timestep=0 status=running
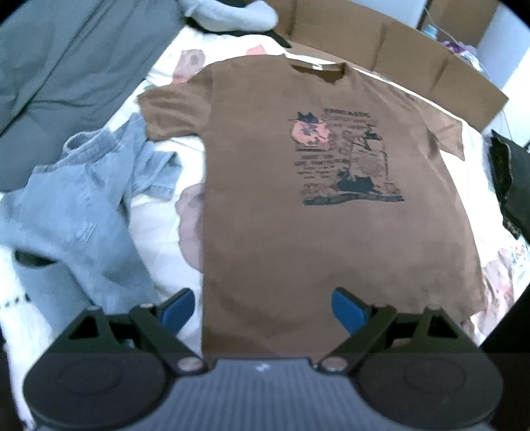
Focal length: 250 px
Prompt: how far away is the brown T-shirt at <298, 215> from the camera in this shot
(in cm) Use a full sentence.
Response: The brown T-shirt at <298, 215> is at a depth of 36.5 cm.

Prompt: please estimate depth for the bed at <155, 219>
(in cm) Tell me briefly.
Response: The bed at <155, 219> sits 35.0 cm from the camera.

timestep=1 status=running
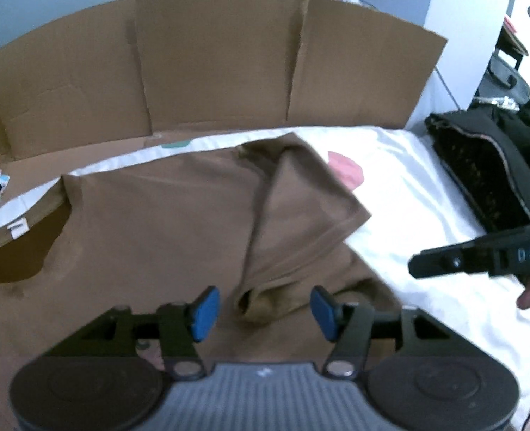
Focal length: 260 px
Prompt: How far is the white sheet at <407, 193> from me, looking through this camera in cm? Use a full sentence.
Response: Seen from the camera, the white sheet at <407, 193> lies at a depth of 30.0 cm.

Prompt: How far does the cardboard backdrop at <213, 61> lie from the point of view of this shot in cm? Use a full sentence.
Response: The distance from the camera to the cardboard backdrop at <213, 61> comes out to 31.3 cm.

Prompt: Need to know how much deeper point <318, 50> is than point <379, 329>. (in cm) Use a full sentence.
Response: The front-to-back separation from point <379, 329> back to point <318, 50> is 23.6 cm.

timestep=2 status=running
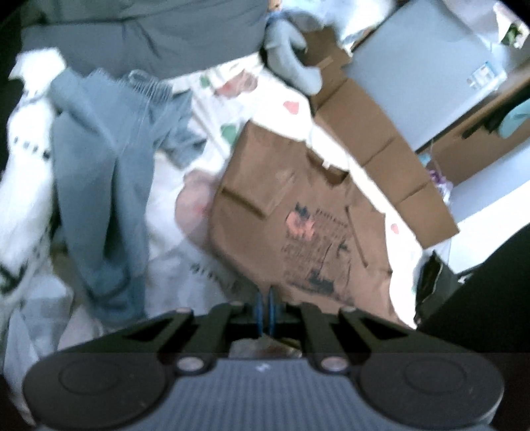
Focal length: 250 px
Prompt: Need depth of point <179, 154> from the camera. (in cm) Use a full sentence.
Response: In this image, the depth of point <179, 154> is roughly 42.7 cm.

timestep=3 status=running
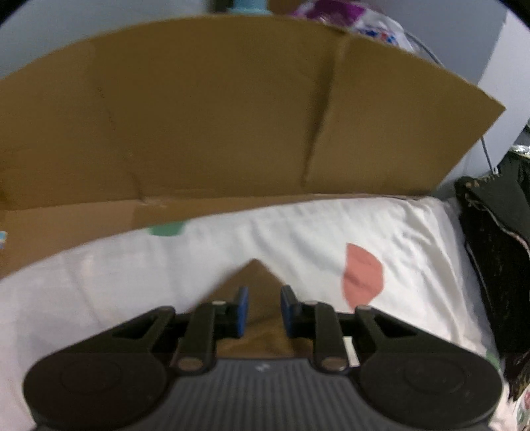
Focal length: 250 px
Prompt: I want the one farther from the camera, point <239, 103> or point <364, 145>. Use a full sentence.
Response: Looking at point <239, 103> and point <364, 145>, the one further back is point <364, 145>.

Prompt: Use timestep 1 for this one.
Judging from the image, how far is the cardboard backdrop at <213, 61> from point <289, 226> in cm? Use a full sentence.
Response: The segment joining the cardboard backdrop at <213, 61> and point <289, 226> has a length of 25.3 cm.

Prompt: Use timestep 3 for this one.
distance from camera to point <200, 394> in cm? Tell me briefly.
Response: From the lens, point <200, 394> is about 4.5 cm away.

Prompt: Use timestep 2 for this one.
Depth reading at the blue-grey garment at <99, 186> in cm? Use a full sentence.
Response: Seen from the camera, the blue-grey garment at <99, 186> lies at a depth of 22.3 cm.

